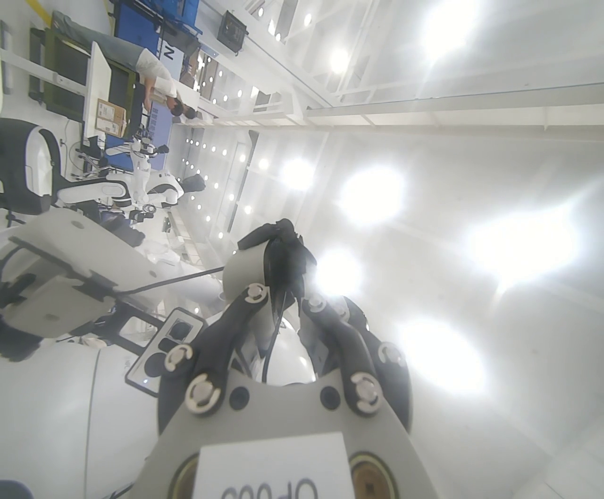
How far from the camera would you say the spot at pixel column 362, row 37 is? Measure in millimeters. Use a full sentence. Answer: The camera sees the spot at pixel column 362, row 37 at a depth of 2959 mm.
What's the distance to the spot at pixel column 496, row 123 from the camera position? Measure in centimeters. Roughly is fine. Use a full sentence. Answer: The estimated depth of the spot at pixel column 496, row 123 from the camera is 162 cm.
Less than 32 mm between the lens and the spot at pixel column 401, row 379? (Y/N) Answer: N
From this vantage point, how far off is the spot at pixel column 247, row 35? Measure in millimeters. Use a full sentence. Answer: The spot at pixel column 247, row 35 has a depth from the camera of 2307 mm.
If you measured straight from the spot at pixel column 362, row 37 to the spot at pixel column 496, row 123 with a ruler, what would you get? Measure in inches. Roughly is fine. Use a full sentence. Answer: distance from the spot at pixel column 362, row 37 to the spot at pixel column 496, row 123 is roughly 97 in
